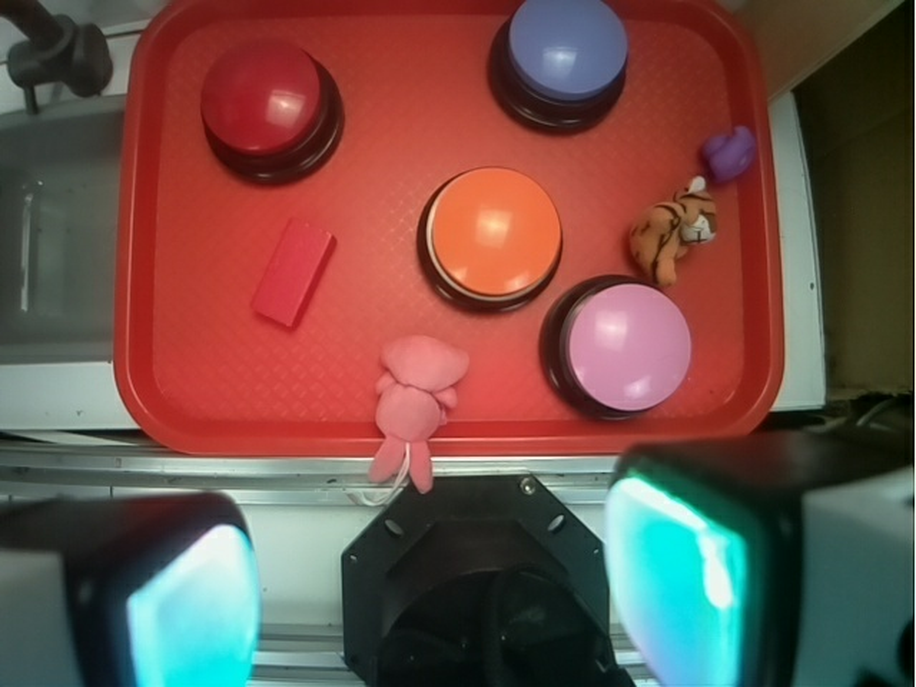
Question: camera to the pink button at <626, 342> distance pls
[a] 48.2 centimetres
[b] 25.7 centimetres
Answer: b

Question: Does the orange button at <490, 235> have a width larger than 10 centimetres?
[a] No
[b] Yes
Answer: a

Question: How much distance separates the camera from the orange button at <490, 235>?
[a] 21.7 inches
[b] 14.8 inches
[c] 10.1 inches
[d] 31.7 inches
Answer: c

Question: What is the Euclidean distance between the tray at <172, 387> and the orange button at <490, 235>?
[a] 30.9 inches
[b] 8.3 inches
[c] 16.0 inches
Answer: b

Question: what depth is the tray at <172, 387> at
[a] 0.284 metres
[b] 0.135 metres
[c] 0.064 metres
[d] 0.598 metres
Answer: a

